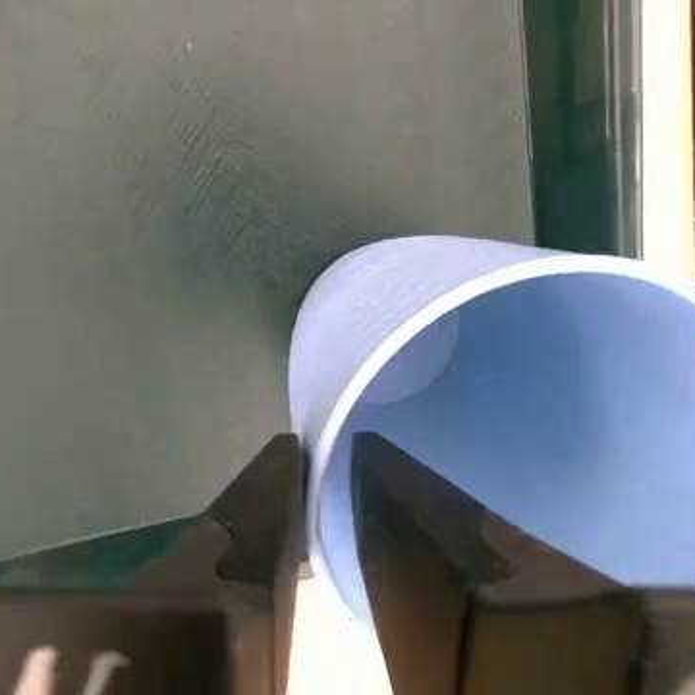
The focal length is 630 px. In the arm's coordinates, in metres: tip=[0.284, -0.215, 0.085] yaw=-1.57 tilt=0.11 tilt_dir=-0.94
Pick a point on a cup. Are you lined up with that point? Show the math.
Cup: at (549, 416)
Where the gripper would land: (272, 335)
Gap right in the picture ≈ 0.060 m
Gap up in the picture ≈ -0.006 m
Picture right, in the arm's axes = (cos(yaw), sin(yaw)) = (cos(-1.57), sin(-1.57)) = (0.001, -1.000)
Picture up, in the arm's axes = (-sin(yaw), cos(yaw)) = (1.000, 0.001)
Move = gap right * picture right + gap up * picture up = 0.060 * (0.001, -1.000) + (-0.006) * (1.000, 0.001) = (-0.006, -0.060) m
New position = tip + move = (0.284, -0.215) + (-0.006, -0.060) = (0.278, -0.275) m
Distance to move = sqrt((-0.006)^2 + (-0.060)^2) = 0.060 m
Lined up (within 0.02 m)? 0.060 >= 0.02, so no
